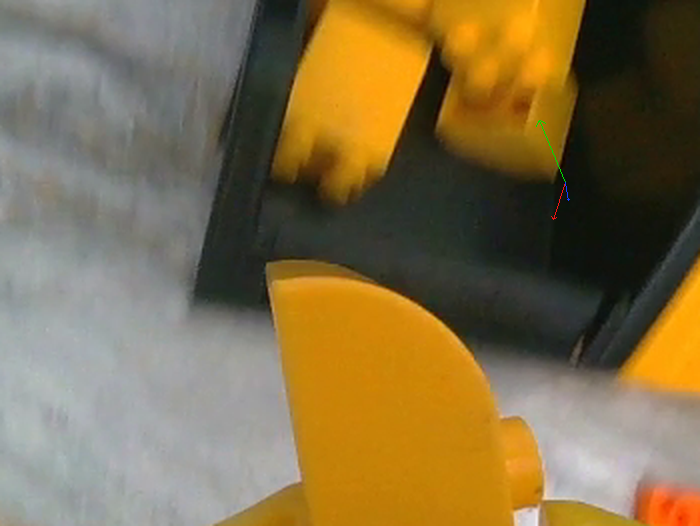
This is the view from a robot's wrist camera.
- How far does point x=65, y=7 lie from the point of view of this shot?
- 23.0 cm
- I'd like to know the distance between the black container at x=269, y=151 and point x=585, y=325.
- 10.0 cm
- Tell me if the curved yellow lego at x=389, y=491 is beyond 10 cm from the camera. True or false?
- false
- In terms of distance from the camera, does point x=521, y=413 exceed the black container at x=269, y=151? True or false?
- true
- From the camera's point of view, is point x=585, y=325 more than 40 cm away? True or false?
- false
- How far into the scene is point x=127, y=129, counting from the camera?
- 22.8 cm
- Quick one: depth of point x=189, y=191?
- 22.9 cm
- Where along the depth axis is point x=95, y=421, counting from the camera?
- 21.2 cm
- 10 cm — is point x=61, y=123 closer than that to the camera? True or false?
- false
